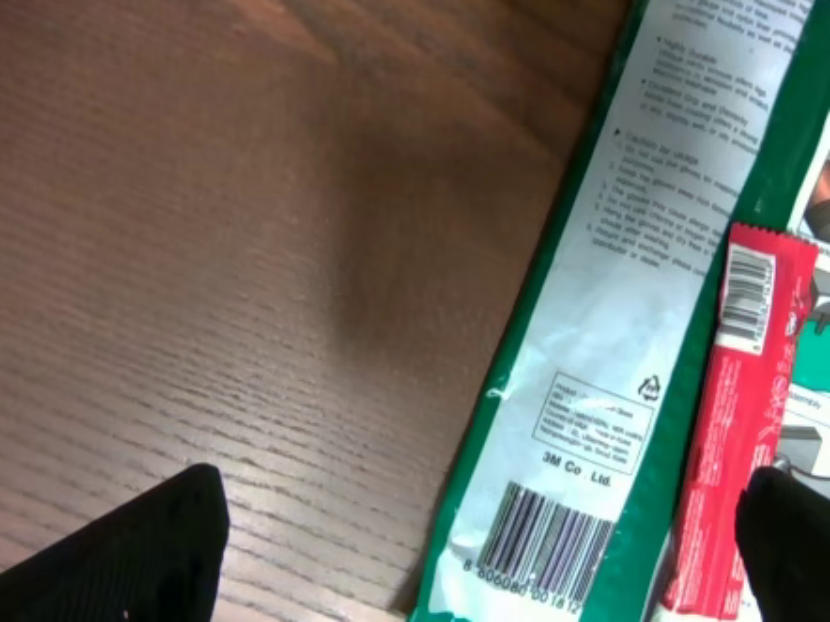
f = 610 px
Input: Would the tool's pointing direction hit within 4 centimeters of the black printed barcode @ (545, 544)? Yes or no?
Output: no
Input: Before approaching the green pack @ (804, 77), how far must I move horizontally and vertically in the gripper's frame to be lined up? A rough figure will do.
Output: Move 11 centimeters right and 5 centimeters up.
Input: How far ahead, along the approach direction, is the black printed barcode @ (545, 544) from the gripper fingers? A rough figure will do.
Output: It's 7 centimeters.
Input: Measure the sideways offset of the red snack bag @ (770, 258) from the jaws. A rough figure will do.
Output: Best guess: 10 centimeters right.
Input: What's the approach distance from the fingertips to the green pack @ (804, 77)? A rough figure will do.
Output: Roughly 14 centimeters ahead of the tips.
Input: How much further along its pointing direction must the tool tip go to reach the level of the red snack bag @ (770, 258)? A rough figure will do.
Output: Roughly 11 centimeters.
